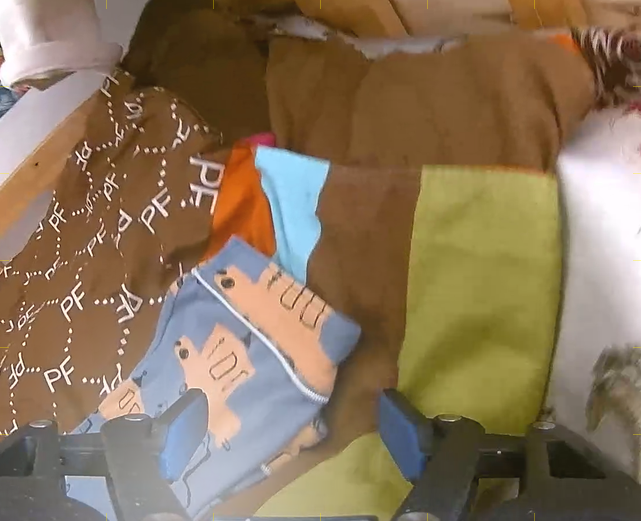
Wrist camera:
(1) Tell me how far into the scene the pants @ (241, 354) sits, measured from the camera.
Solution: I'd estimate 215 millimetres.
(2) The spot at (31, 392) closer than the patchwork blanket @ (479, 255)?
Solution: No.
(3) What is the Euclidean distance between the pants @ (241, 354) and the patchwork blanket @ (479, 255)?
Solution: About 133 millimetres apart.
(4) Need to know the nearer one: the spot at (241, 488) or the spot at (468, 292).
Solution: Going with the spot at (468, 292).
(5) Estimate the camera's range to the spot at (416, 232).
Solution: The spot at (416, 232) sits about 149 millimetres away.
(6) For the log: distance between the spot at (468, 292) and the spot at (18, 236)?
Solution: 675 millimetres
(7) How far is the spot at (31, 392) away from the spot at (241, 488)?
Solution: I'd say 278 millimetres.
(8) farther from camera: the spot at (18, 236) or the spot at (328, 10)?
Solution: It would be the spot at (18, 236).
